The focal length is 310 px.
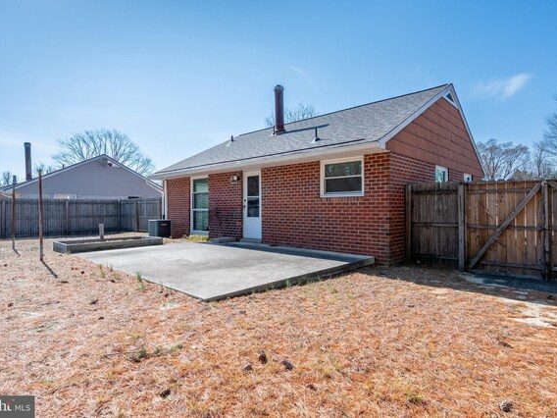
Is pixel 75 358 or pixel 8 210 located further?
pixel 8 210

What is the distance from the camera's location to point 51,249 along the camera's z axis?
9.44 m

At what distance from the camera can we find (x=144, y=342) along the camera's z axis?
2.83 metres

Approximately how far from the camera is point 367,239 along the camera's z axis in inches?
284

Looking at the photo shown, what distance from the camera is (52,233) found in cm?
1555

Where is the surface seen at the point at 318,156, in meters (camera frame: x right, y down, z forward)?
(0.97, -1.28, 7.67)

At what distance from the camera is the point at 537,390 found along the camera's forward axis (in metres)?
2.12

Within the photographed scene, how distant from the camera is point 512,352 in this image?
269 cm

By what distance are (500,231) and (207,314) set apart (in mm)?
5765

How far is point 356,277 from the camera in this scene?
574 cm

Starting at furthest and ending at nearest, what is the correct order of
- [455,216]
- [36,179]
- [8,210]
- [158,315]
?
[36,179] > [8,210] > [455,216] > [158,315]

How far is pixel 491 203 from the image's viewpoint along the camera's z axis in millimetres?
6305

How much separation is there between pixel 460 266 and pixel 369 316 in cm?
397

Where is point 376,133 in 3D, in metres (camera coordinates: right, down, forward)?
(2.15, -1.66, 6.92)

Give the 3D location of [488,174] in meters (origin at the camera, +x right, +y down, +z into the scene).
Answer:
(18.86, -3.13, 28.05)

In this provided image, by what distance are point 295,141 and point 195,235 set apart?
5.36m

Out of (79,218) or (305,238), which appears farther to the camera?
(79,218)

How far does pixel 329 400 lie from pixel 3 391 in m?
2.12

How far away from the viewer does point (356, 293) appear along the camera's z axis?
4.57 m

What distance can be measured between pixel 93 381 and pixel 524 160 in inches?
1304

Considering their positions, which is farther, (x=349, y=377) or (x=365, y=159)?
(x=365, y=159)

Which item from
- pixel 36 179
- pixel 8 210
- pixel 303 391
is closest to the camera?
pixel 303 391

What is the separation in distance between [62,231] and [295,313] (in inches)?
648
